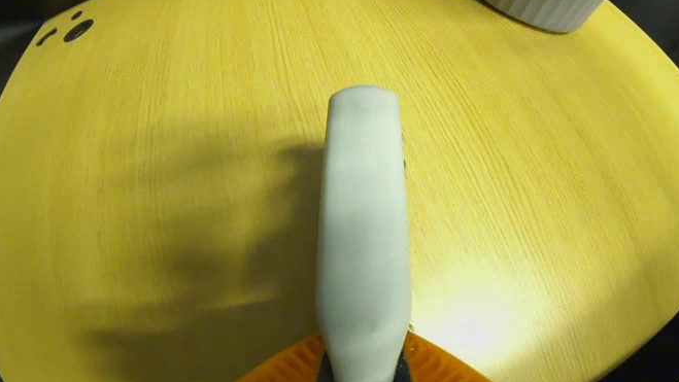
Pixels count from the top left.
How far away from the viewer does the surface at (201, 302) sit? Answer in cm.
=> 17.7 centimeters
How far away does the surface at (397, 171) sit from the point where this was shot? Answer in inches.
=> 5.4 inches
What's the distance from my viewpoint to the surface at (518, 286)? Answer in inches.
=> 7.3 inches
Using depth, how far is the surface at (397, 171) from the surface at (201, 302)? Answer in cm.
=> 14.4 centimeters
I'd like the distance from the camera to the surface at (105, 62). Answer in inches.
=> 10.3 inches
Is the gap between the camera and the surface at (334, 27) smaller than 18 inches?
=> yes
